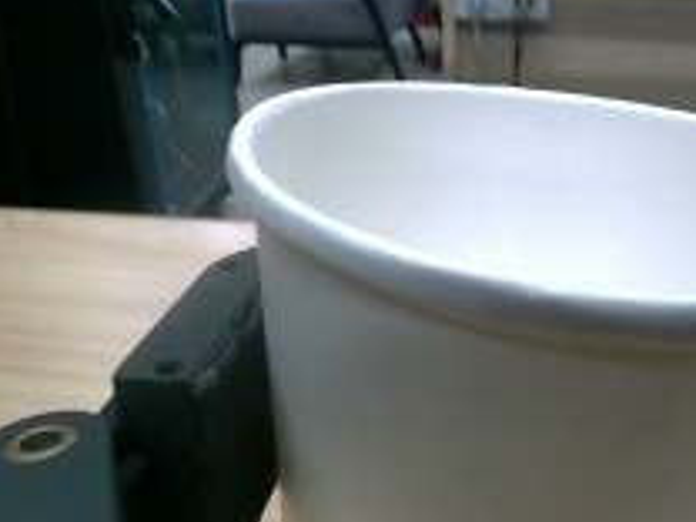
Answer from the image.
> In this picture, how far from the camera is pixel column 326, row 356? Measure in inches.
about 2.5 in
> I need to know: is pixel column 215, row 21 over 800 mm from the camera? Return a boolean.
true
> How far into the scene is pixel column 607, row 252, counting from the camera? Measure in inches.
about 4.1 in
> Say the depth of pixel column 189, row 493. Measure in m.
about 0.070 m
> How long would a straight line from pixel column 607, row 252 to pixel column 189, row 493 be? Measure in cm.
about 6.8 cm
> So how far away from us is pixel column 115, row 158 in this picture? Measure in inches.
about 57.5 in
